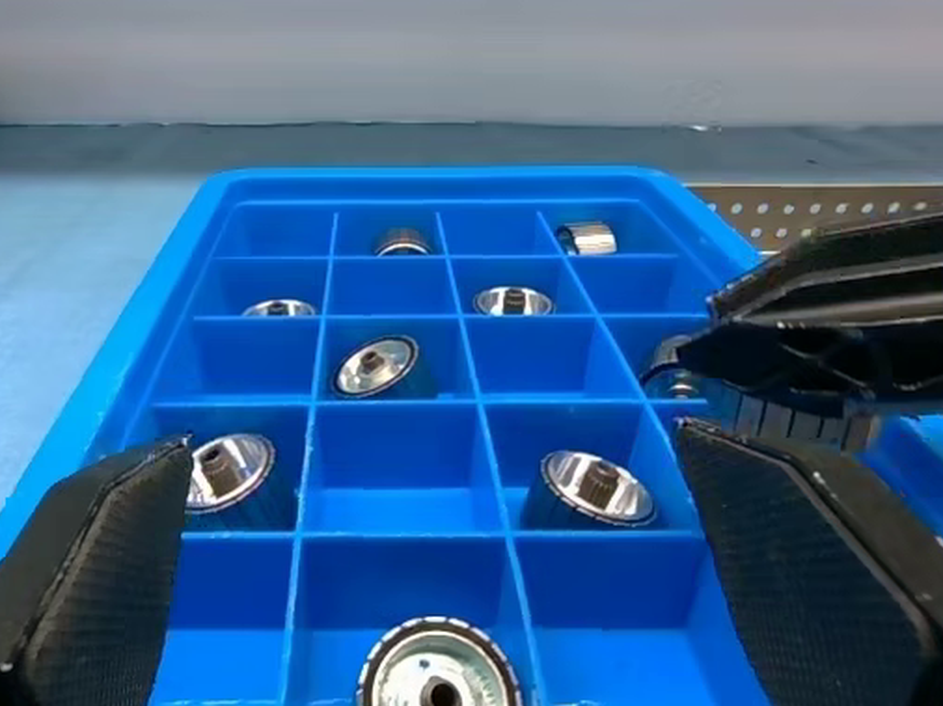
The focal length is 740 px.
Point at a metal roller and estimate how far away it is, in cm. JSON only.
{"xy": [440, 692], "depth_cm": 15.3}
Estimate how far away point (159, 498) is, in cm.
8.9
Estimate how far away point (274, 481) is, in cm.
21.1
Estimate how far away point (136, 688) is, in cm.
7.9
